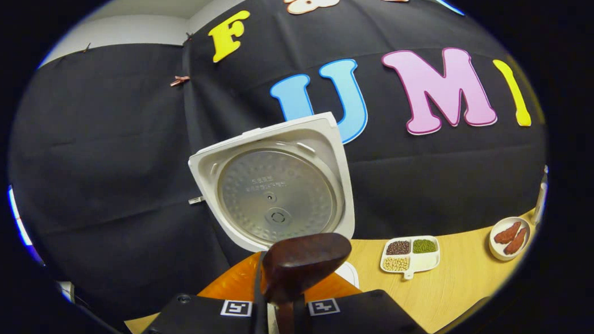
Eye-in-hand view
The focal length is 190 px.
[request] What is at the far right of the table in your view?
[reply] A white bowl with reddish-brown food in it
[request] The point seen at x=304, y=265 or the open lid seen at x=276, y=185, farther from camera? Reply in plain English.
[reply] I think the open lid.
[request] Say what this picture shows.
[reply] A wide-angle view shows your gripper in front of a raised appliance lid, with dishes of food on a wooden table and colorful letters on a black curtain behind.
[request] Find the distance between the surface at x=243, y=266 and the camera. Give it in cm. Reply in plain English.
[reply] Depth: 10.2 centimeters.
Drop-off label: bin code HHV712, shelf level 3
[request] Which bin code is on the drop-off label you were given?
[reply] The bin code is HHV712.
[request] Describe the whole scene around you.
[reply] Your gripper is at the bottom of a fisheye view, near a raised white lid with a round metal inner plate. To the right, a divided dish of small grains or beans and a bowl of reddish-brown food sit on a light wooden table. Behind them hangs a black curtain decorated with large letters in yellow, blue and pink.
